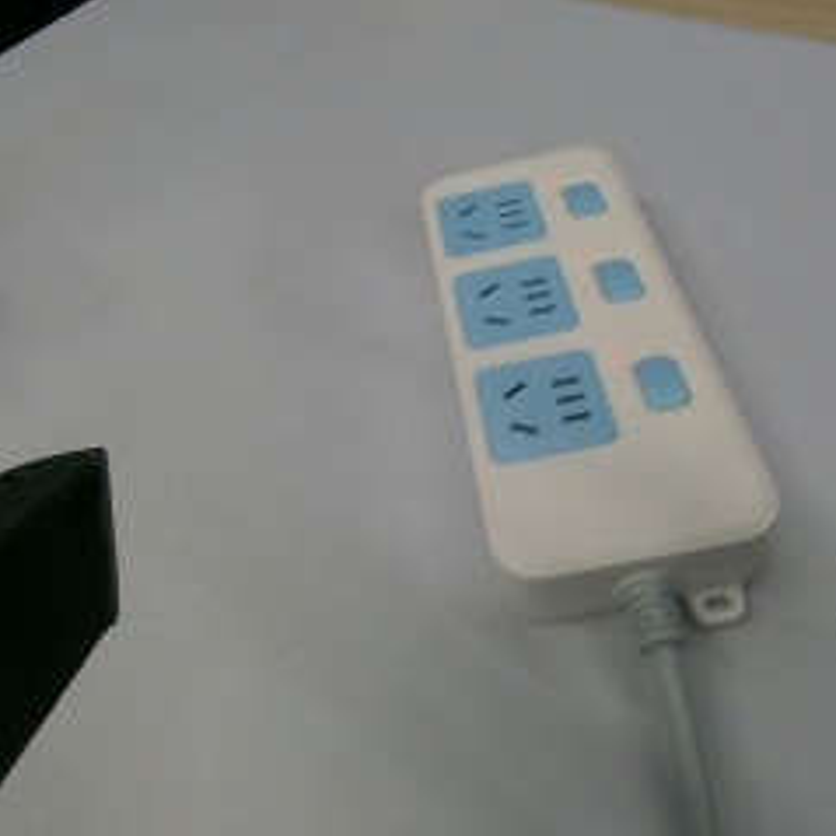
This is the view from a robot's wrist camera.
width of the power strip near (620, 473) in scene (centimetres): 7
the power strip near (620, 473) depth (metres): 0.19
